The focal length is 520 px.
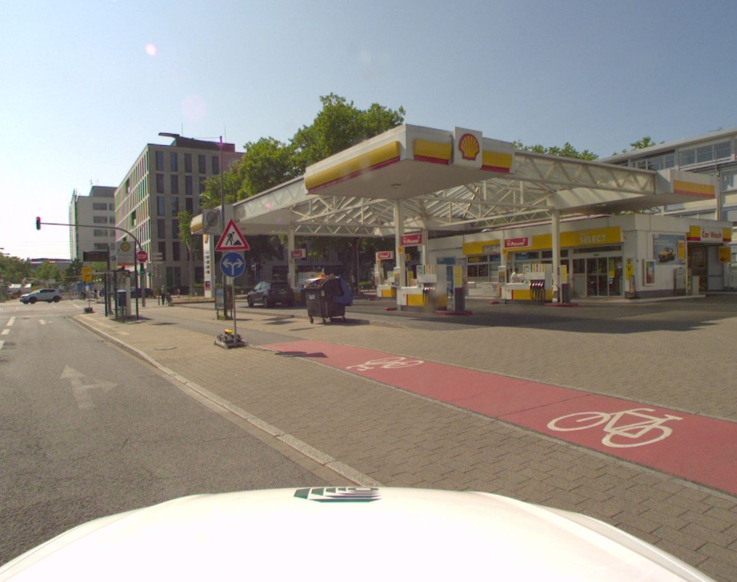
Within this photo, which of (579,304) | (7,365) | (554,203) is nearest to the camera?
(7,365)

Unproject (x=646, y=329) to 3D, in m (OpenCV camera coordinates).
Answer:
(6.71, 0.94, 13.26)

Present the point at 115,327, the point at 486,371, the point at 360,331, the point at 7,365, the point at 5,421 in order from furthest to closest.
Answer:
1. the point at 115,327
2. the point at 360,331
3. the point at 7,365
4. the point at 486,371
5. the point at 5,421

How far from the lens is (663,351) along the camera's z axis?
9.21 m

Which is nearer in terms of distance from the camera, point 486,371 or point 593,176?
point 486,371

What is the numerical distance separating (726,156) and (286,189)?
3688 centimetres

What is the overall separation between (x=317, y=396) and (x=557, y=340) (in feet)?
19.7

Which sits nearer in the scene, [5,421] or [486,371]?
[5,421]

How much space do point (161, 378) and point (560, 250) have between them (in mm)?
30518

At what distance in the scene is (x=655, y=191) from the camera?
82.0ft

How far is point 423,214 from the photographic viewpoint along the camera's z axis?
37682 millimetres

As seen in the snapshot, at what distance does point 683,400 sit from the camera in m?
6.01

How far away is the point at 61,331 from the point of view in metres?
20.0

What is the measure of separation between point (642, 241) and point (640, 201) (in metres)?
2.07

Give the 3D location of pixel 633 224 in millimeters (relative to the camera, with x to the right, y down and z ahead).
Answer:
(12998, -3244, 26925)

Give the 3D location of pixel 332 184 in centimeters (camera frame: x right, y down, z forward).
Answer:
(-147, -393, 1930)

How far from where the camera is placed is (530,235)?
31681 millimetres

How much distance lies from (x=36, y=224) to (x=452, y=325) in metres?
31.8

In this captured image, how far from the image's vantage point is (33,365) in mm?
10468

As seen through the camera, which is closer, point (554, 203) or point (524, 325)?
point (524, 325)

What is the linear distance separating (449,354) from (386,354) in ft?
3.98

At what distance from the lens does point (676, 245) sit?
29246 mm

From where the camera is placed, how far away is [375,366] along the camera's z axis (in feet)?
29.1
